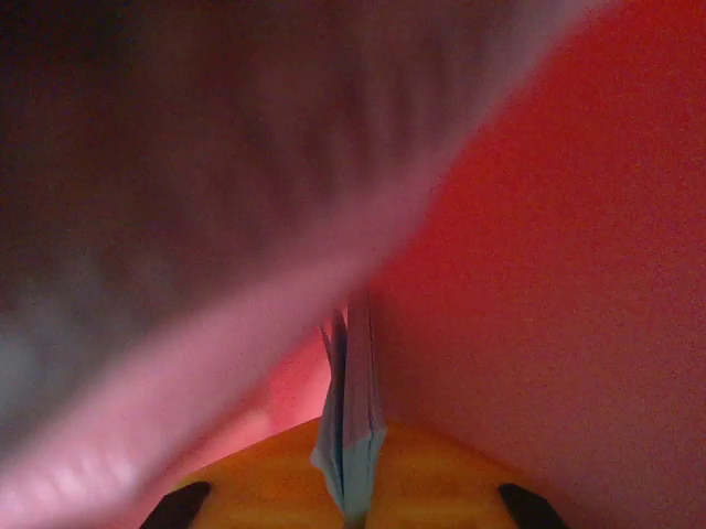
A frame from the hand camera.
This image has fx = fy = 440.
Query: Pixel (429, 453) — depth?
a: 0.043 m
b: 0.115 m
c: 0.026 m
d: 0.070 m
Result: d
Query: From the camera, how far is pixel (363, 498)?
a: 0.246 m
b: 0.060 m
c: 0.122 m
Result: b
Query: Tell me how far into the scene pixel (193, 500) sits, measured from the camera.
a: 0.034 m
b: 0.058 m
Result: b
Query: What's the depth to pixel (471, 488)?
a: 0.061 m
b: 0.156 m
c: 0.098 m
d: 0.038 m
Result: a
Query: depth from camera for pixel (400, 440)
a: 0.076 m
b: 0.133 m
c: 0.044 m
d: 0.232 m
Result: a
